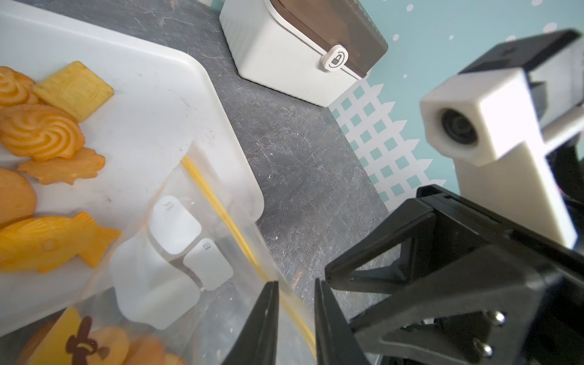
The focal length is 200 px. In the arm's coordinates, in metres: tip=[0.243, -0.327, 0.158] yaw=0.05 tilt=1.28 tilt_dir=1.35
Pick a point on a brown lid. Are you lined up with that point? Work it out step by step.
Brown lid: pixel (333, 22)
Where the gripper would land, going straight down: (293, 292)
Offset right in the picture ≈ 0.058 m
Offset up in the picture ≈ 0.412 m
Picture right, in the arm's axes = (cos(yaw), sin(yaw)) = (cos(0.05), sin(0.05)) = (0.999, 0.050)
Picture up, in the arm's axes = (-sin(yaw), cos(yaw)) = (-0.050, 0.999)
Move = offset right × picture right + offset up × picture up = 0.058 × (0.999, 0.050) + 0.412 × (-0.050, 0.999) = (0.037, 0.414) m
Target = tip + move = (0.243, -0.327) + (0.037, 0.414) = (0.280, 0.087) m
Length of the move = √(0.037² + 0.414²) = 0.416 m
Lined up (within 0.02 m)? 0.416 ≥ 0.02, so no
